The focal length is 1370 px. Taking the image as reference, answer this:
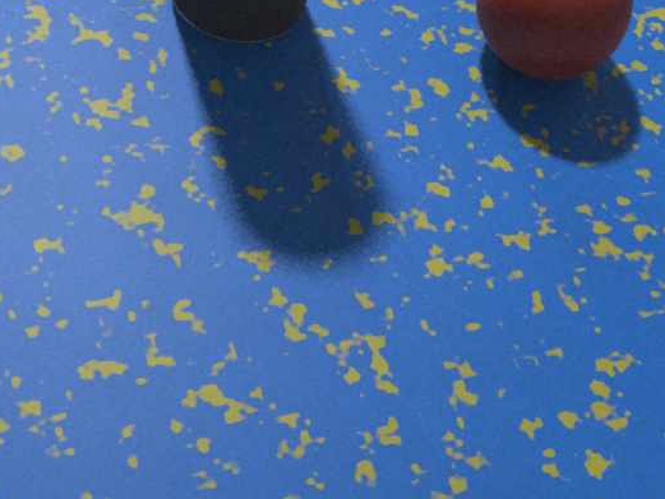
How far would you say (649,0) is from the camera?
22.99 inches

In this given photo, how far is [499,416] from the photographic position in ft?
1.489

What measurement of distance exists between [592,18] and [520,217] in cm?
7.9

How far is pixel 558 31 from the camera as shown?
50.6 centimetres

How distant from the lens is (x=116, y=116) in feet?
1.648

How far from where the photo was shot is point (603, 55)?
1.709 ft

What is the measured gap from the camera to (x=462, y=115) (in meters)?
0.529

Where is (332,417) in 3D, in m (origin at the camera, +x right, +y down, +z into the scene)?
(0.000, 0.054, 0.444)

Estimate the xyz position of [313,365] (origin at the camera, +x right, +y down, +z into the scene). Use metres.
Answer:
(-0.006, 0.038, 0.454)

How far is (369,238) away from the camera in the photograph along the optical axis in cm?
48.8

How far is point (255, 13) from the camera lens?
51.5 cm

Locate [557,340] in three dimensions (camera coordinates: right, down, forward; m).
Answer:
(0.078, 0.032, 0.475)

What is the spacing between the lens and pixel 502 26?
1.691ft
